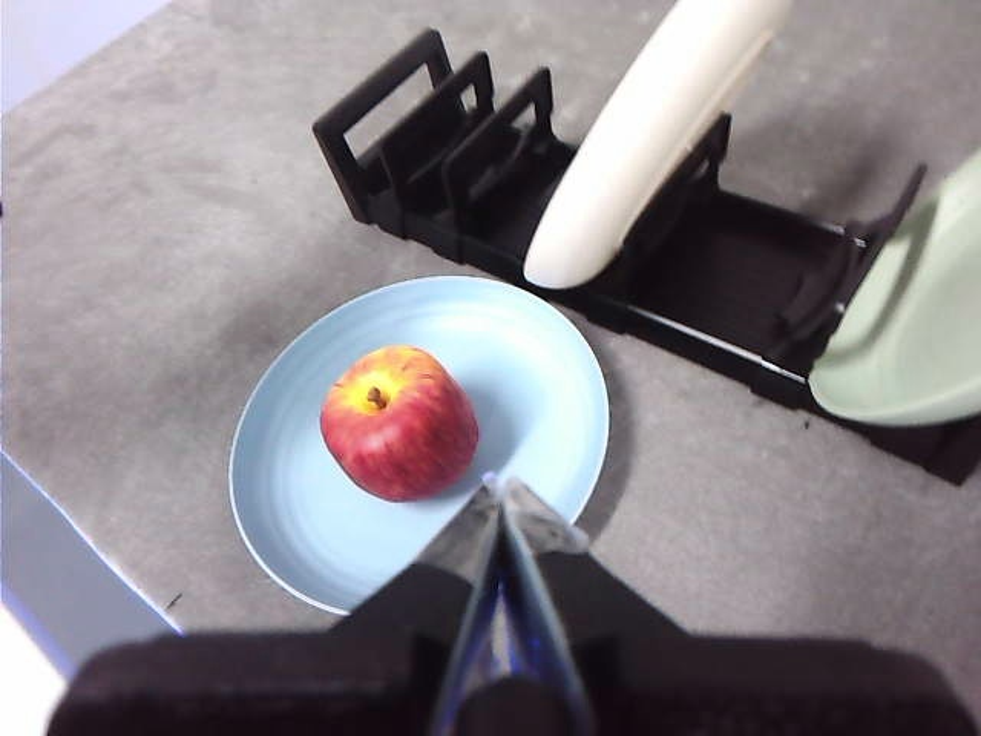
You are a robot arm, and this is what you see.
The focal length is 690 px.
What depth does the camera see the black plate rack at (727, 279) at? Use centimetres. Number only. 40.2
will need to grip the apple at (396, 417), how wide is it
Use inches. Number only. 2.5
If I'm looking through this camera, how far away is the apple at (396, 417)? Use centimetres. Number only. 30.3
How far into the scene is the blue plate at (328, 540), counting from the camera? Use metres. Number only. 0.348
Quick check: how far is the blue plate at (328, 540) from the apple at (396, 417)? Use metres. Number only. 0.089
